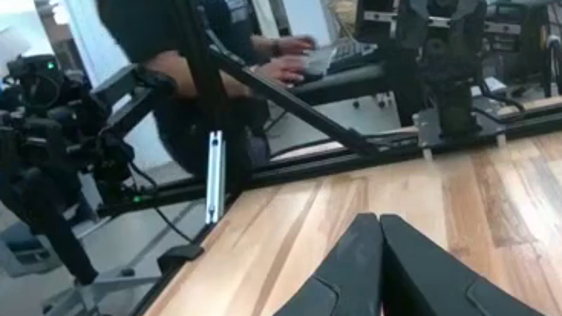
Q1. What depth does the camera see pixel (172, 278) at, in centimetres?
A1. 60.3 cm

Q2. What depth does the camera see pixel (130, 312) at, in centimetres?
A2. 56.2 cm

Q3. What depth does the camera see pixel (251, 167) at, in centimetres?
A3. 84.8 cm

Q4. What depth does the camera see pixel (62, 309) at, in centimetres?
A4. 234.3 cm

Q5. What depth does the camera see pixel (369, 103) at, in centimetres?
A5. 126.5 cm

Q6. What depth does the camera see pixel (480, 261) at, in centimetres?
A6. 44.0 cm

